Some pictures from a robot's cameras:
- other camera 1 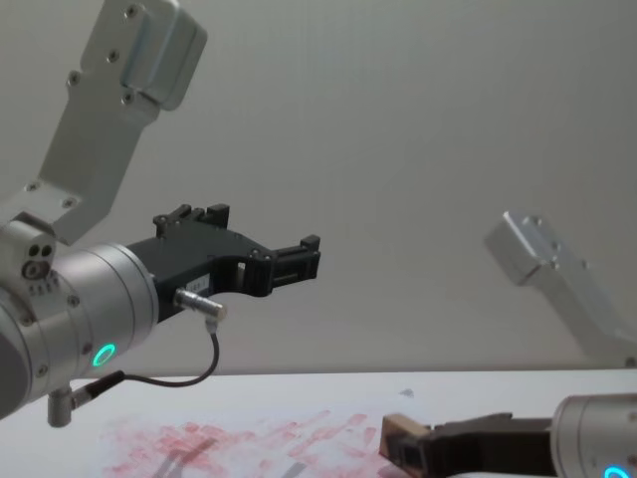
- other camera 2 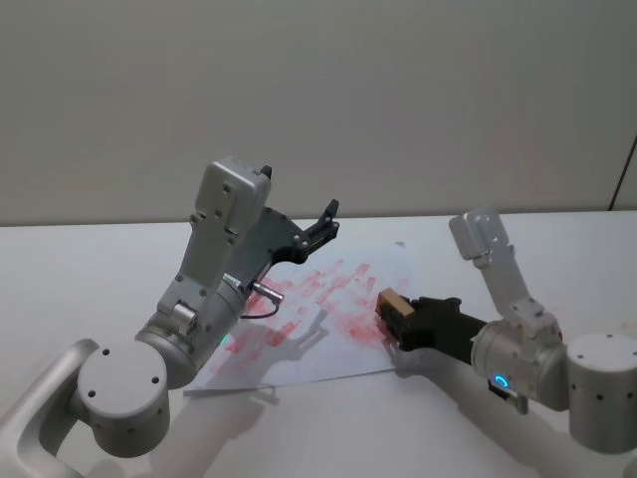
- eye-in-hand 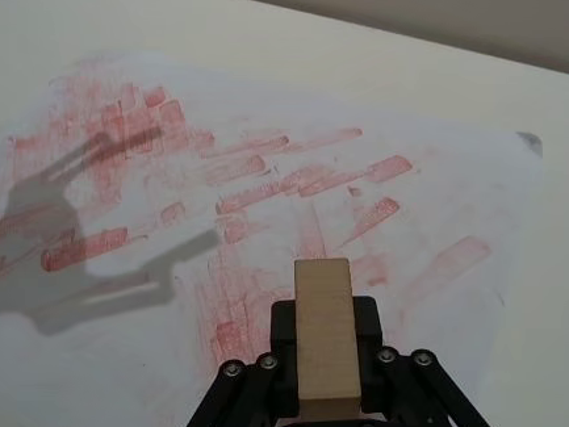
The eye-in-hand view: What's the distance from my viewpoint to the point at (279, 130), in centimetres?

27.9 cm.

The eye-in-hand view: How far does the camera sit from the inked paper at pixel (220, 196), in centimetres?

25.7 cm.

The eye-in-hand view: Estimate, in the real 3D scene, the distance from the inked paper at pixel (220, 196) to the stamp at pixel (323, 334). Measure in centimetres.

11.8 cm.

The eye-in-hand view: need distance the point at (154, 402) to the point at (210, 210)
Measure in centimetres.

9.0 cm.

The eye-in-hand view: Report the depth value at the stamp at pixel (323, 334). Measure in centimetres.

15.7 cm.

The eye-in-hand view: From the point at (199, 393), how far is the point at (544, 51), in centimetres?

25.5 cm.

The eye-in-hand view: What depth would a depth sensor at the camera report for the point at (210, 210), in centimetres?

25.2 cm.

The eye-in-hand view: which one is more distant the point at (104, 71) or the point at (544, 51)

The point at (104, 71).

